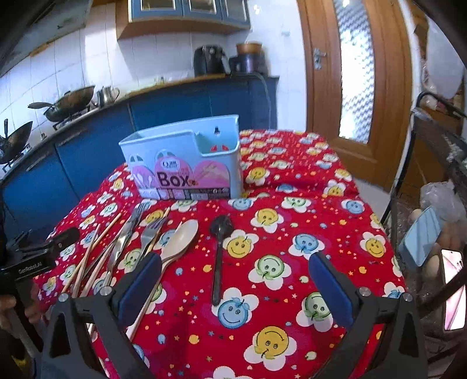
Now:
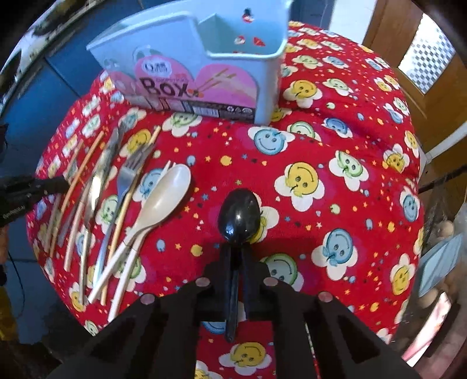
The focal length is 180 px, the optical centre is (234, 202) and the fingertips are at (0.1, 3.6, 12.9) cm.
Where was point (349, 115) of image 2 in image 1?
[290, 178]
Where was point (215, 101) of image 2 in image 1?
[205, 187]
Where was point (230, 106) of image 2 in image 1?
[214, 189]
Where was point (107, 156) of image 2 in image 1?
[129, 226]
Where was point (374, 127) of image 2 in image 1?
[310, 178]
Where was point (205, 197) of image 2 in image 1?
[209, 237]
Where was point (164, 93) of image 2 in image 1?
[172, 184]
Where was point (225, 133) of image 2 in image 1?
[214, 205]
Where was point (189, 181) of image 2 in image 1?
[197, 229]
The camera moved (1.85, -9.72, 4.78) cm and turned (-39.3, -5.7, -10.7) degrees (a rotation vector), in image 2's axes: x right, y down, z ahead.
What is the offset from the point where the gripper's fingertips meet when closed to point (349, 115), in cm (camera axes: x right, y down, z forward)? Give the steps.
Match in image 1: (290, 178)
Lens distortion: too large to triangulate
Depth ≈ 14.7 cm
Right of the camera ≈ 12.5 cm
Down from the camera ≈ -9.4 cm
From the fingertips = (right, down, depth) - fingertips = (12.5, -9.4, 14.7) - (0.1, 3.6, 12.9) = (12.4, -13.0, 1.8) cm
If I closed now, would that point be between the fingertips? no
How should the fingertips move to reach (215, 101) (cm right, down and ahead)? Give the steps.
Match in image 1: (205, 187)
Lens distortion: too large to triangulate
Depth ≈ 13.6 cm
Right of the camera ≈ -1.6 cm
Down from the camera ≈ -8.7 cm
From the fingertips = (right, down, depth) - fingertips = (-1.6, -8.7, 13.6) - (0.1, 3.6, 12.9) = (-1.7, -12.3, 0.7) cm
If I closed now, would that point be between the fingertips? no
